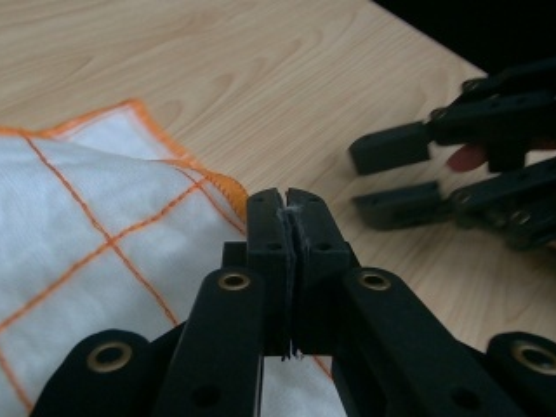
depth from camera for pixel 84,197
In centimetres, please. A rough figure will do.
17cm
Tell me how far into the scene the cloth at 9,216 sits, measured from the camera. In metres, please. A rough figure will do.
0.16m
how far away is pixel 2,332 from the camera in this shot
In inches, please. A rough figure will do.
5in
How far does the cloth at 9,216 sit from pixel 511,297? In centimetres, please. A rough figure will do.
26cm
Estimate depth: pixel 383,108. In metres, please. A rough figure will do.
0.29m
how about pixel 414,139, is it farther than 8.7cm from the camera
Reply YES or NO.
YES
